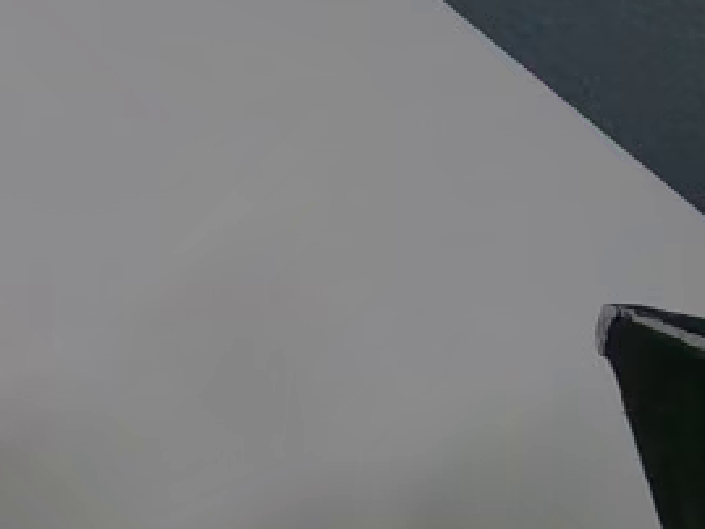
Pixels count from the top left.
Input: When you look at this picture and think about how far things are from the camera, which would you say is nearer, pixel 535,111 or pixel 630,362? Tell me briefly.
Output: Weighing pixel 535,111 against pixel 630,362 for camera distance, the nearer is pixel 630,362.
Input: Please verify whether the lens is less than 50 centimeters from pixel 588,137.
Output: yes
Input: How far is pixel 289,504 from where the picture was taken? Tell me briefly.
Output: From where the picture was taken, pixel 289,504 is about 14.2 centimeters away.
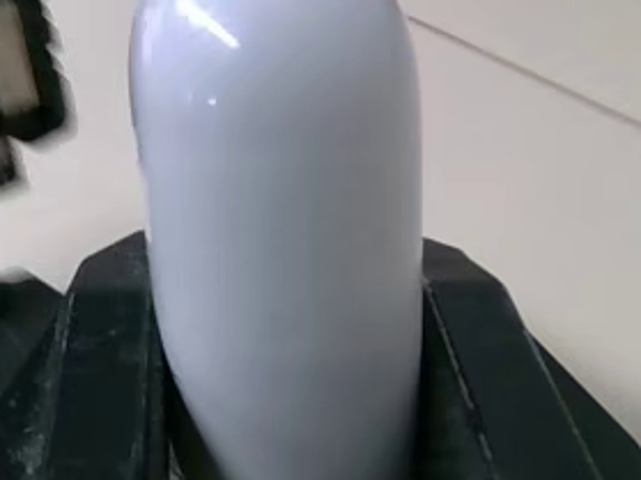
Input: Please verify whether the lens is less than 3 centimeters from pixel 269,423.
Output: no
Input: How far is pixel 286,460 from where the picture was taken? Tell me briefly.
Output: From where the picture was taken, pixel 286,460 is about 6.9 centimeters away.
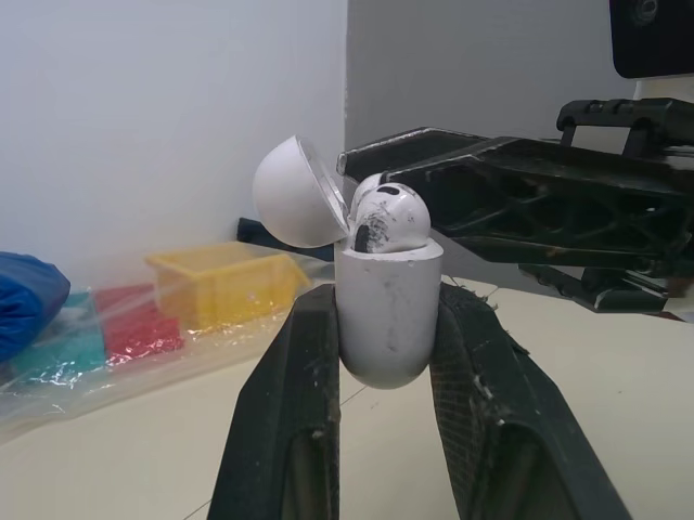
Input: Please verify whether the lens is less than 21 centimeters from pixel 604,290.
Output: yes
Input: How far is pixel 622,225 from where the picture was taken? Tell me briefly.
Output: From where the picture was taken, pixel 622,225 is about 9.3 centimeters away.
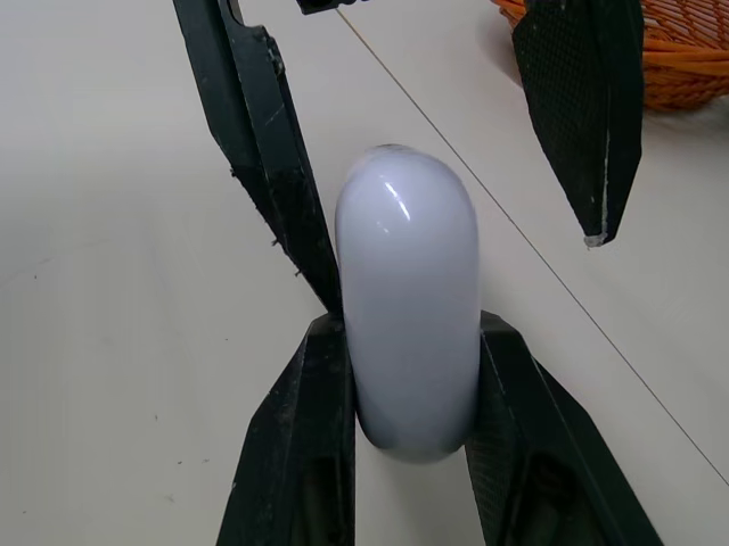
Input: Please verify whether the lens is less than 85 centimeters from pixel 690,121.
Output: yes
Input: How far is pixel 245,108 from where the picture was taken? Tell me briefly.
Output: From where the picture was taken, pixel 245,108 is about 7.9 centimeters away.
